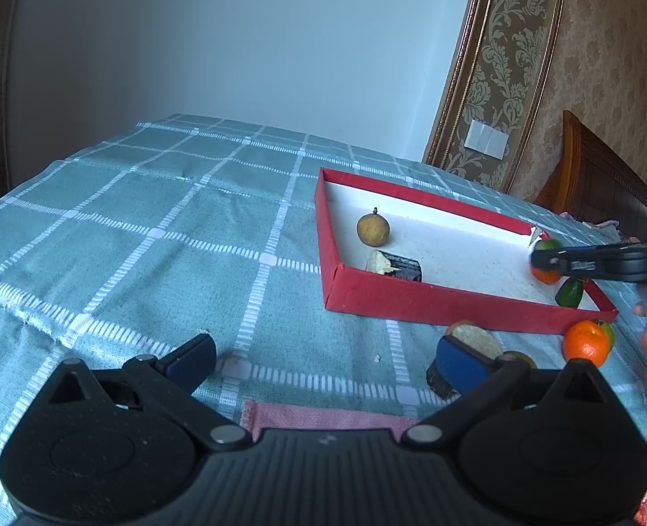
Comparing pixel (113, 238) and pixel (139, 375), the more distant object is pixel (113, 238).
From where the picture was taken, pixel (87, 258) is about 18.7 centimeters away.
Of pixel (474, 127) and pixel (403, 329), the more distant from the viewpoint is pixel (474, 127).
